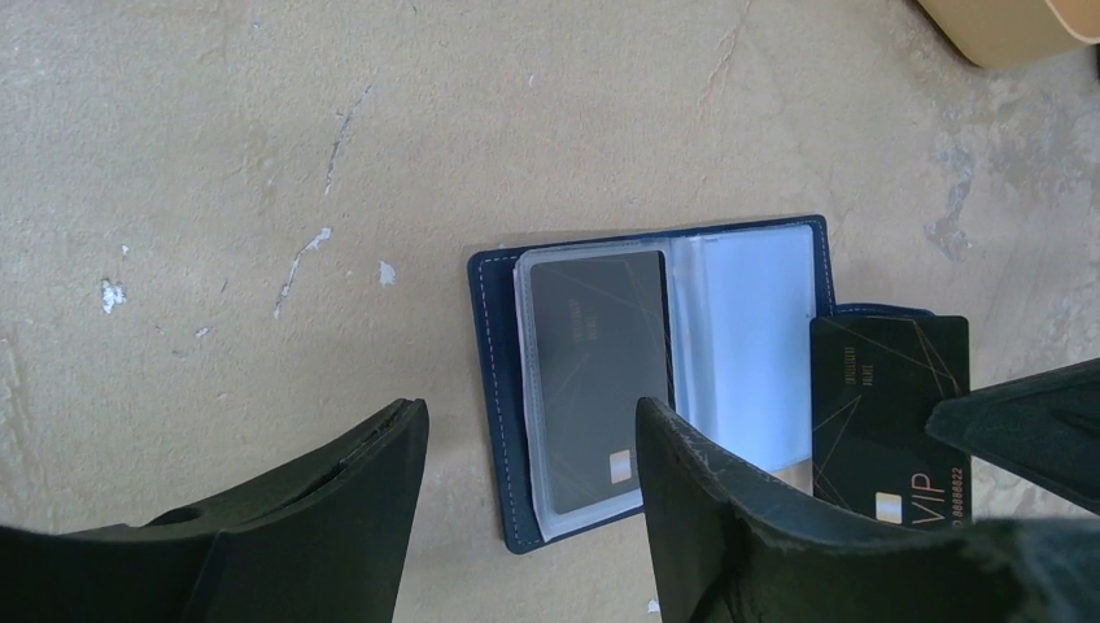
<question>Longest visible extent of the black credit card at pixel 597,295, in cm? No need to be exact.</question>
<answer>That's around 8 cm.</answer>
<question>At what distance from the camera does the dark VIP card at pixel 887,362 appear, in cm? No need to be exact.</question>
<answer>21 cm from the camera.</answer>
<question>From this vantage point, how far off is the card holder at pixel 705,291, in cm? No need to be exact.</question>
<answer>I'd say 21 cm.</answer>
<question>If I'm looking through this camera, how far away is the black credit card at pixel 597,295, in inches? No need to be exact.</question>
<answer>Looks like 7 in.</answer>
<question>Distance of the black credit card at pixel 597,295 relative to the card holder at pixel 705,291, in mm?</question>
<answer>Estimated: 44 mm.</answer>
